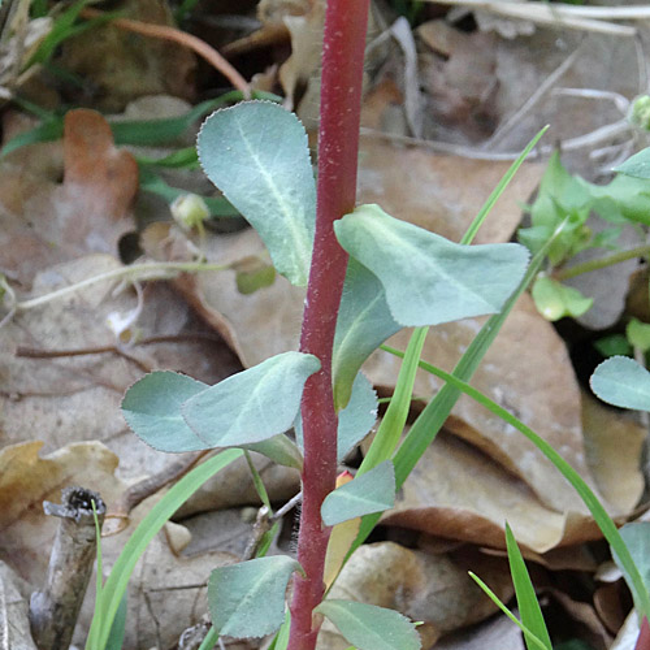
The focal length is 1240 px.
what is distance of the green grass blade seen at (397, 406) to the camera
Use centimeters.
~24.0 cm
